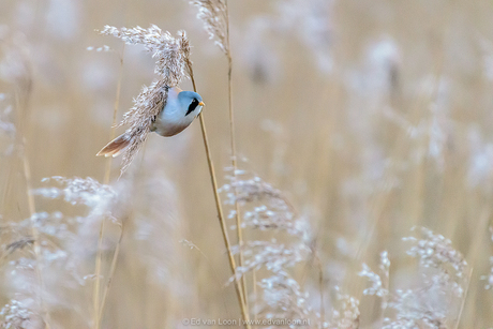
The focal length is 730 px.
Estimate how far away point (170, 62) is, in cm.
87.7
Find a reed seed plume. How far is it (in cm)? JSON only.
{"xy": [154, 92], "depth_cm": 86.4}
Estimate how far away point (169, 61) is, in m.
0.877
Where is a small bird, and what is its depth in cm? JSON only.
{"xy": [164, 119], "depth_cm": 86.0}
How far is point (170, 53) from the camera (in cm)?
87.2
